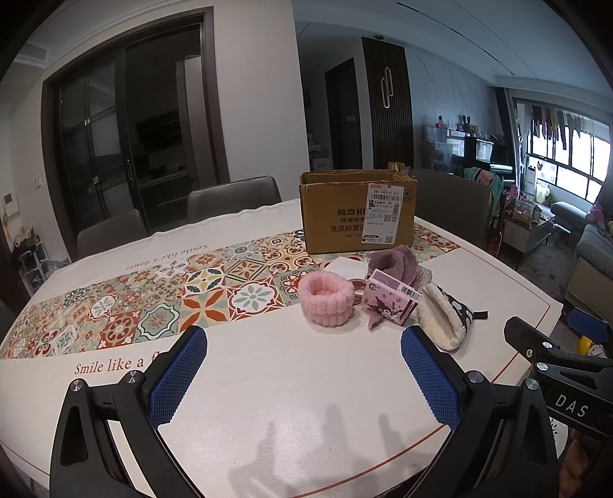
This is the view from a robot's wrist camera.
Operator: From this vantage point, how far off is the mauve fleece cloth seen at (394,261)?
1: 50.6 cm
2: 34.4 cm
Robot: 2
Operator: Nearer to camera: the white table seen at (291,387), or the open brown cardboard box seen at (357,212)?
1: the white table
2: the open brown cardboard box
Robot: 1
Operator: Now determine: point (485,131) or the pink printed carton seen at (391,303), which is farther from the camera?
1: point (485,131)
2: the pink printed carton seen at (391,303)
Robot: 1
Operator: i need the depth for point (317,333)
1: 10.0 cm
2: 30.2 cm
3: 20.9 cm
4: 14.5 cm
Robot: 2
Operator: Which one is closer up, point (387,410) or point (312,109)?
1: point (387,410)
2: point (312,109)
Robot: 1
